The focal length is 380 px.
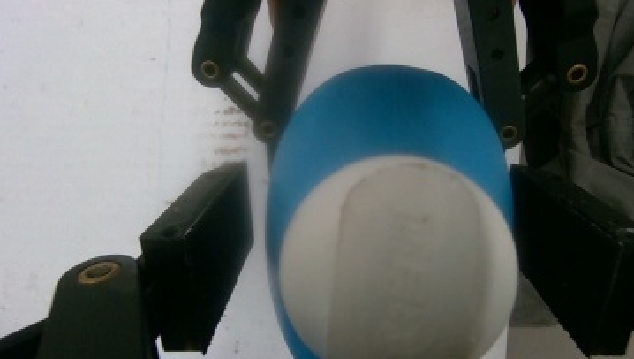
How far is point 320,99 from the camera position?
0.084m

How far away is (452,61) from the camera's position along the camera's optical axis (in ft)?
1.009

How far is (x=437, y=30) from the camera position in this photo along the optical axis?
309 mm

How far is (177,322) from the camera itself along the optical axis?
93mm

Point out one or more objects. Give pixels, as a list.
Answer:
- blue shoulder [380,122]
- cap [398,273]

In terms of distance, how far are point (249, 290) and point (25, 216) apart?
21.4cm

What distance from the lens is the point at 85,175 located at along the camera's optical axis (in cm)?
34.9

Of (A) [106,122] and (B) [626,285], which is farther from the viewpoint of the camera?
(A) [106,122]

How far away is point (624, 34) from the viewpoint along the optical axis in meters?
0.391

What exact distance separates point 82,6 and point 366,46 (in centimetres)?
25.5

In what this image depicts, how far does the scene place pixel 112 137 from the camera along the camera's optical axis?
34.5cm

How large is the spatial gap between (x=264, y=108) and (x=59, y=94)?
0.342m

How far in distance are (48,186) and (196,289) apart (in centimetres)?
33.6

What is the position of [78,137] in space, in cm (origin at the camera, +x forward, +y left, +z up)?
(35.0, 21.0, 3.8)

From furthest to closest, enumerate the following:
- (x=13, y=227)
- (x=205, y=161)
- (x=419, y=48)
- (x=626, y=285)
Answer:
(x=13, y=227), (x=205, y=161), (x=419, y=48), (x=626, y=285)

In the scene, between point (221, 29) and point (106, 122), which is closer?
point (221, 29)

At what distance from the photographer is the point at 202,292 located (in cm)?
9.4

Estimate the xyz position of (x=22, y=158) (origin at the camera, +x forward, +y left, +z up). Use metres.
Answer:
(0.357, 0.263, 0.019)
